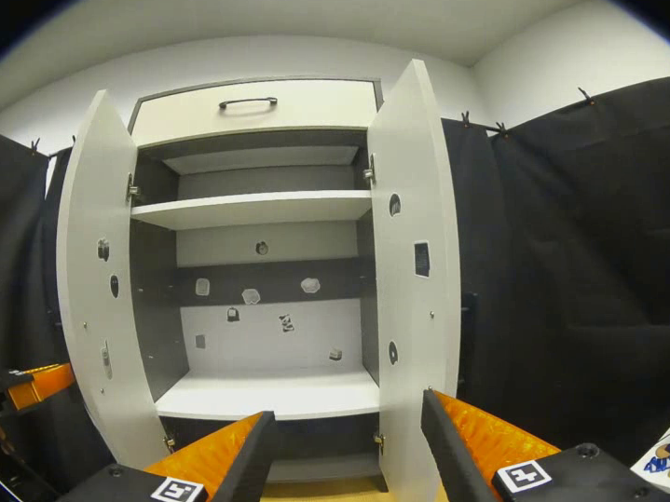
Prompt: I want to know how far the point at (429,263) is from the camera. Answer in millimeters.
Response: approximately 145 millimeters

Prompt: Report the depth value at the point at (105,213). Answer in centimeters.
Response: approximately 17.8 centimeters

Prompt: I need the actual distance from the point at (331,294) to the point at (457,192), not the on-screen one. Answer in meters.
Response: approximately 0.338 meters

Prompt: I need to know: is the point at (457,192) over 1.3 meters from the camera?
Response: no

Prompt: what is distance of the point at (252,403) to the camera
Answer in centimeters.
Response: approximately 24.1 centimeters

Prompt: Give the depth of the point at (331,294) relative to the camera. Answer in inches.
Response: approximately 14.6 inches

